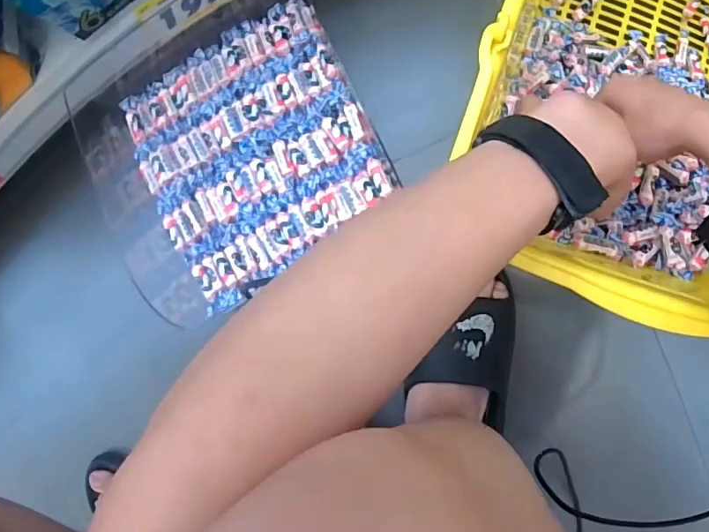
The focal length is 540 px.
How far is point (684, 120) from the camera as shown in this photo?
0.980 ft

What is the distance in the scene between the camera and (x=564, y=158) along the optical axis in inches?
9.05

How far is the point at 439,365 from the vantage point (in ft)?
1.60

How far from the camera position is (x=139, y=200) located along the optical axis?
56.1cm

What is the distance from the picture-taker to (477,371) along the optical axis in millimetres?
491

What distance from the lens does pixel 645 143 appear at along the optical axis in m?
0.33

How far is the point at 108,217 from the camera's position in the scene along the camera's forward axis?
55.6 cm

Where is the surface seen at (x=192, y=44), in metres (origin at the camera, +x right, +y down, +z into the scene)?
(-0.192, -0.246, 0.551)

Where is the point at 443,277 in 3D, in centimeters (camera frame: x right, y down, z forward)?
(3.4, 0.4, 20.6)

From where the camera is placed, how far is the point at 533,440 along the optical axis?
21.92 inches

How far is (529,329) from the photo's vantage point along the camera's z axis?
55.1cm
